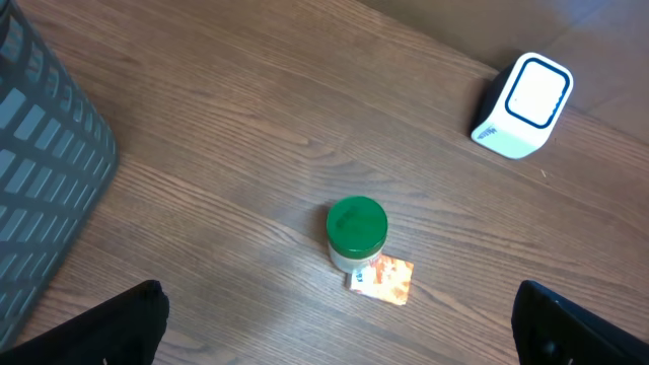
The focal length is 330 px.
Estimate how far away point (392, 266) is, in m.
0.411
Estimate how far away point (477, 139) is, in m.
0.494
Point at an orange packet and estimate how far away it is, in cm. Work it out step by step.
Pixel: (379, 282)
Edge pixels: (358, 270), (408, 285)
Size in pixels = √((408 − 358)² + (285 − 270)²) = 52 px
True size ≈ 6.6 cm
Depth = focal length × true size ÷ size in pixels = 330 × 6.6 ÷ 52 = 41.9 cm
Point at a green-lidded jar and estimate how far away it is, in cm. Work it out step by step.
Pixel: (357, 218)
Edge pixels: (353, 197), (362, 266)
Size in pixels = √((362 − 353)² + (266 − 197)²) = 70 px
True size ≈ 7.8 cm
Depth = focal length × true size ÷ size in pixels = 330 × 7.8 ÷ 70 = 36.8 cm
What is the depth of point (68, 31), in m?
0.437
